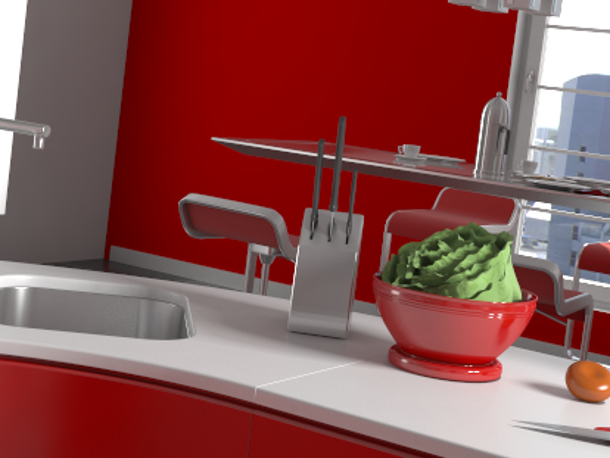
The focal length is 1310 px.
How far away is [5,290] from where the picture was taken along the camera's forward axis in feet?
6.99

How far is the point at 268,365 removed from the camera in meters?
1.72

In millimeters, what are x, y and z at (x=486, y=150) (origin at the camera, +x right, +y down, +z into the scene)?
(631, -273, 4553)

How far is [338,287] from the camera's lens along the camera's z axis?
195 centimetres

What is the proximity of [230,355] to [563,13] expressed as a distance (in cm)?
520

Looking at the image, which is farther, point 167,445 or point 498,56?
point 498,56

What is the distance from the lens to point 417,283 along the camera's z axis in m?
1.76

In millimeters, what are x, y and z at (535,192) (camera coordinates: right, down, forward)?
(725, -117, 4134)

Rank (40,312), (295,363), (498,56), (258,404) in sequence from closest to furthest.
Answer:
(258,404) → (295,363) → (40,312) → (498,56)

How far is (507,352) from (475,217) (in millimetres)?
3693

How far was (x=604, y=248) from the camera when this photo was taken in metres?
5.13

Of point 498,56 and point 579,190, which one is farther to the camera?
point 498,56

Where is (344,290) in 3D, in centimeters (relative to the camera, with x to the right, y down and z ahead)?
(6, 9, 195)

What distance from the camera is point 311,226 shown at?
6.51ft

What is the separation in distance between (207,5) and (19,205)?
1.59 meters

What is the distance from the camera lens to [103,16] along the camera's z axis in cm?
768

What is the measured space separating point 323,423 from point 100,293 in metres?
0.73

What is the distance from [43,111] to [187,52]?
0.93m

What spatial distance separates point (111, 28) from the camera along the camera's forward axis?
7752mm

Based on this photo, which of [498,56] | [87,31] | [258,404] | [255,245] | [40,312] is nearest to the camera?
[258,404]

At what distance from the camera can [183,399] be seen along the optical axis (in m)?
1.64

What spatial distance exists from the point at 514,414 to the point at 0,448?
656 mm
